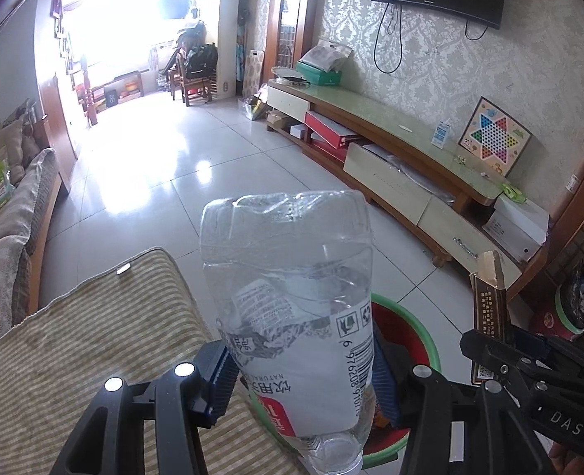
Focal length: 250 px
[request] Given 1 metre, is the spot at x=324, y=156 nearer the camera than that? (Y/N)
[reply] N
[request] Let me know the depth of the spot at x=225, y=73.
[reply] It's roughly 2.33 metres from the lens.
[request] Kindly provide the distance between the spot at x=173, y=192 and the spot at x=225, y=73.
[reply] Around 1.95 metres, point to point.
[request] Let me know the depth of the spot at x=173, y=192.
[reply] About 1.21 metres from the camera.
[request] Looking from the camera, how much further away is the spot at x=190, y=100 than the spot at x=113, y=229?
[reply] Estimated 1.46 metres.
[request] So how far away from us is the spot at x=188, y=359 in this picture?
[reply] Around 0.24 metres.
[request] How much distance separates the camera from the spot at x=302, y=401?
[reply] The camera is 0.08 metres from the spot at x=302, y=401.
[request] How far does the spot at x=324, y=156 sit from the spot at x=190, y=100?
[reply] Best guess: 2.07 metres.
